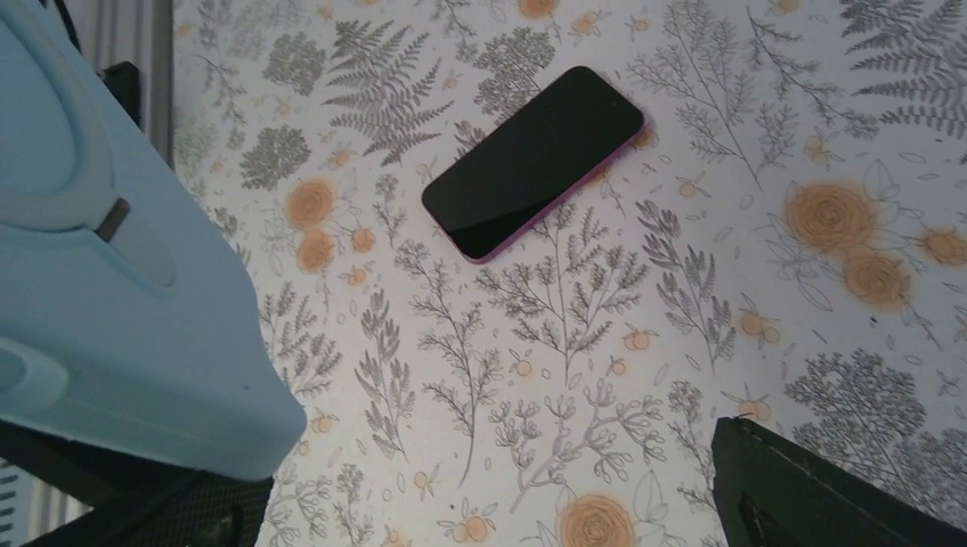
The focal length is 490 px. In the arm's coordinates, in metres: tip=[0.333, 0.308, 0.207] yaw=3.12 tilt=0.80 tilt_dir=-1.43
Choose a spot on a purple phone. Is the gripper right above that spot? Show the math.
Purple phone: pixel (578, 122)
Where the gripper would land: (557, 453)
Gap right in the picture ≈ 0.026 m
Gap up in the picture ≈ 0.206 m
Picture right, in the arm's axes = (cos(yaw), sin(yaw)) = (cos(3.12), sin(3.12)) = (-1.000, 0.022)
Picture up, in the arm's axes = (-sin(yaw), cos(yaw)) = (-0.022, -1.000)
Move = gap right * picture right + gap up * picture up = 0.026 * (-1.000, 0.022) + 0.206 * (-0.022, -1.000) = (-0.031, -0.205) m
Target = tip + move = (0.333, 0.308) + (-0.031, -0.205) = (0.302, 0.103) m
Length of the move = sqrt((-0.031)^2 + (-0.205)^2) = 0.207 m
Lined up (within 0.02 m)? 0.207 >= 0.02, so no
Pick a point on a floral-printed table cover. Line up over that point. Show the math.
Floral-printed table cover: pixel (737, 285)
Where the gripper would land: (557, 453)
Gap right in the picture ≈ 0.107 m
Gap up in the picture ≈ 0.090 m
Picture right, in the arm's axes = (cos(yaw), sin(yaw)) = (cos(3.12), sin(3.12)) = (-1.000, 0.022)
Picture up, in the arm's axes = (-sin(yaw), cos(yaw)) = (-0.022, -1.000)
Move = gap right * picture right + gap up * picture up = 0.107 * (-1.000, 0.022) + 0.090 * (-0.022, -1.000) = (-0.109, -0.088) m
Target = tip + move = (0.333, 0.308) + (-0.109, -0.088) = (0.224, 0.220) m
Length of the move = sqrt((-0.109)^2 + (-0.088)^2) = 0.140 m
Already lined up (within 0.02 m)? 0.140 >= 0.02, so no
